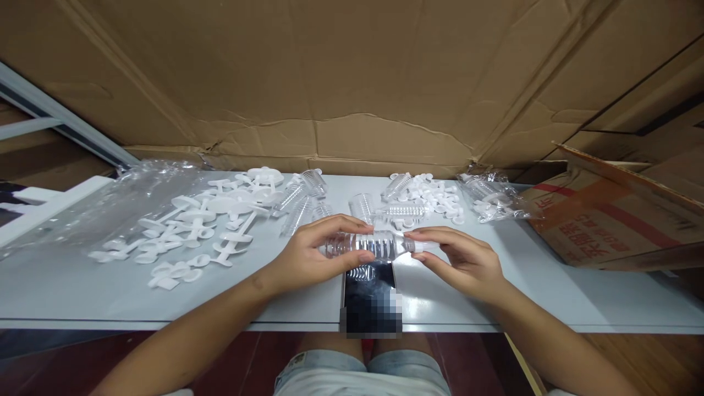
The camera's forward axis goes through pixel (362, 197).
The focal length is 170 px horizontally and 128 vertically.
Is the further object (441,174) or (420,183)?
(441,174)

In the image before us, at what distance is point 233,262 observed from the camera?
0.945 ft

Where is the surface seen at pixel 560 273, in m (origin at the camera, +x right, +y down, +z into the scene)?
(0.333, 0.171, 0.292)

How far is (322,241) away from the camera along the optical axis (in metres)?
0.173

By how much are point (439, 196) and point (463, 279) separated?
0.268 meters

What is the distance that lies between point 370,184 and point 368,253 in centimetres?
30.1

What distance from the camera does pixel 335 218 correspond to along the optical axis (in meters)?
0.171

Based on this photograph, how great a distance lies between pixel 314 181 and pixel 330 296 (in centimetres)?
30.3

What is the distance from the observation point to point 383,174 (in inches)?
18.54

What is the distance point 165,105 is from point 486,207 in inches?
28.86

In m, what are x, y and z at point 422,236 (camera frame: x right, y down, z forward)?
(0.060, 0.053, 0.173)

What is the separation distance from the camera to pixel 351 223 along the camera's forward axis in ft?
0.579

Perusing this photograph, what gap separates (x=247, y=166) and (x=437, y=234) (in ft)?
1.634

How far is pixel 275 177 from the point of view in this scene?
40.6cm

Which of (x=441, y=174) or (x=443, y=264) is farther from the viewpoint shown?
(x=441, y=174)

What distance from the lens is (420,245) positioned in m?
0.177

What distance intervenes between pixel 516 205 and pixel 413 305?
0.357 meters

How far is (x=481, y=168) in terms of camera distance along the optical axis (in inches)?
17.74

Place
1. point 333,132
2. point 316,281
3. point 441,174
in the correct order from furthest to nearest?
point 441,174
point 333,132
point 316,281

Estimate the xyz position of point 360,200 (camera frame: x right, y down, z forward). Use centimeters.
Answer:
(-0.4, 1.1, 35.9)

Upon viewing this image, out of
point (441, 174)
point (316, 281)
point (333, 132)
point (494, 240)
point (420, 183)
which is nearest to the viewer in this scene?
point (316, 281)

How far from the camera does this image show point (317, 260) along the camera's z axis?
161mm

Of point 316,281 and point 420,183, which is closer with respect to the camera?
point 316,281
